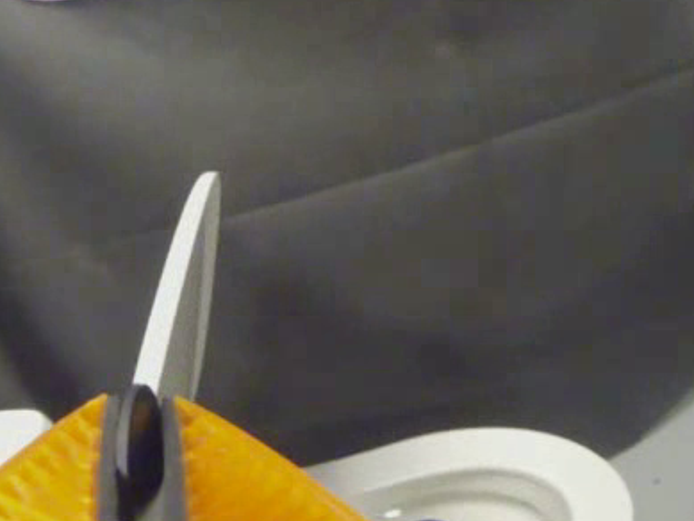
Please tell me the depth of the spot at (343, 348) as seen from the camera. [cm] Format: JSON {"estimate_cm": 61.0}
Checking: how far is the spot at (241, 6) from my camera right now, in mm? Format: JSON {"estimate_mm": 467}
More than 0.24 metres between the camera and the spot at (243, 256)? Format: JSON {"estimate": true}
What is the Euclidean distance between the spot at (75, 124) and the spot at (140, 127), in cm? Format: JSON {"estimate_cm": 6.6}
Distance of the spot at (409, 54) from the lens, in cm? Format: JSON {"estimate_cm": 50.3}
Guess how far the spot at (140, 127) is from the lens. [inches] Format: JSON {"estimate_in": 19.5}
